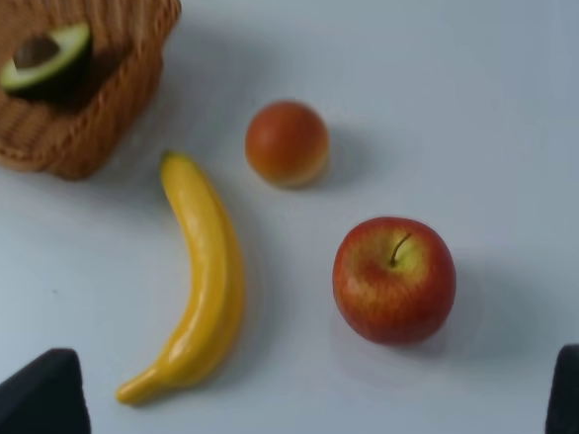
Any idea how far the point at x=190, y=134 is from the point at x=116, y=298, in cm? 15.1 cm
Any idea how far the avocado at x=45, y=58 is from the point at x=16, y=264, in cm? 16.2 cm
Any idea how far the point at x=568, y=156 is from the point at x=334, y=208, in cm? 18.4 cm
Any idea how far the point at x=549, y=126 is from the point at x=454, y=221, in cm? 11.8 cm
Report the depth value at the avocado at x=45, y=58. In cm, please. 47.6 cm
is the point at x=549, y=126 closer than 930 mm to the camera Yes
